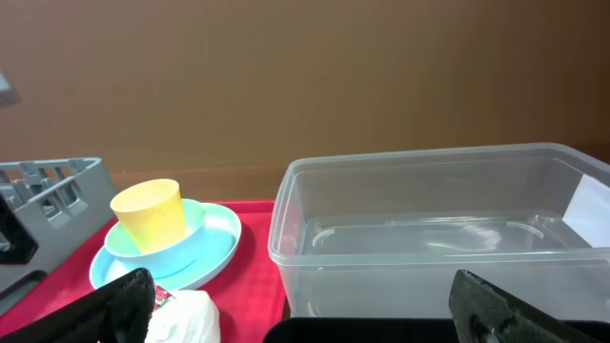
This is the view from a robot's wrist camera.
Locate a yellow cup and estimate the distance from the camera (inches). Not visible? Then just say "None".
x=148, y=214, 13 inches
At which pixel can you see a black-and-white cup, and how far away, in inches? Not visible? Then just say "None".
None
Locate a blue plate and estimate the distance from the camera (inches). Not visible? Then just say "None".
x=224, y=252, 15 inches
